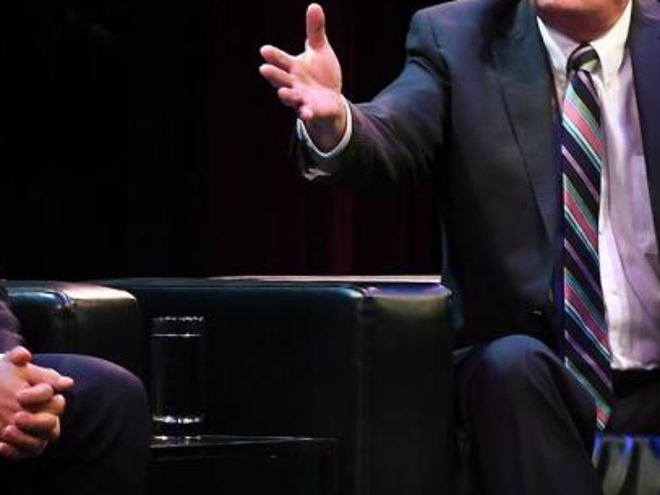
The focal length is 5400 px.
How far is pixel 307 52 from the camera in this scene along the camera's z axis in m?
7.46

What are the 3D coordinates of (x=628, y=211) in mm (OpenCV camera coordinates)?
(426, -51, 7735)

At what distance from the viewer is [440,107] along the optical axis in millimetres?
7758

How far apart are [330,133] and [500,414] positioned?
0.62 m

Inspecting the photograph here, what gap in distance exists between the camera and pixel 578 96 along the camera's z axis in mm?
7685

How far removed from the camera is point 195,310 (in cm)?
762

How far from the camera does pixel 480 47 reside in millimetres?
7832

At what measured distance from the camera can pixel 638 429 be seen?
7.57 m

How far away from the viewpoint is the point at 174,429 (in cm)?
737

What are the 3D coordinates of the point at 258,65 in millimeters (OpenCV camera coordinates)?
(-153, -391, 11616)

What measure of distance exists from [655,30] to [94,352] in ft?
4.25

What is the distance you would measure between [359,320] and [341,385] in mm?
108

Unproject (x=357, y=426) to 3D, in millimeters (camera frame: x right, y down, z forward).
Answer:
(36, 231, 7004)

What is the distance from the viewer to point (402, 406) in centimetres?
703

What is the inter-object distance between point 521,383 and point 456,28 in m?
1.03

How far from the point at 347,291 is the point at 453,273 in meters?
0.73

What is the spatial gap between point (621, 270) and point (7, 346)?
123 centimetres

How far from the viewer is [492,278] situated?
7.55m
